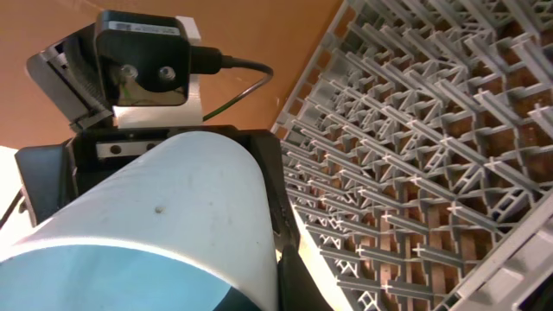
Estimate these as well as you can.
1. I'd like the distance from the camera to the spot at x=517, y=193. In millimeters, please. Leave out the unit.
294
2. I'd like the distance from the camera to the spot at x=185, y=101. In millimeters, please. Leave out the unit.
170
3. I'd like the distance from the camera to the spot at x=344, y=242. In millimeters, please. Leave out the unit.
476
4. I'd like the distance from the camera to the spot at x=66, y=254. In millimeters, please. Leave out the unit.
81
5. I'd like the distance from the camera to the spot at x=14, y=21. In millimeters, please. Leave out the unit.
610
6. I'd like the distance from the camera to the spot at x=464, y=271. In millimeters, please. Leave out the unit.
314
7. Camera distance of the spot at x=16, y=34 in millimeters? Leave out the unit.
620
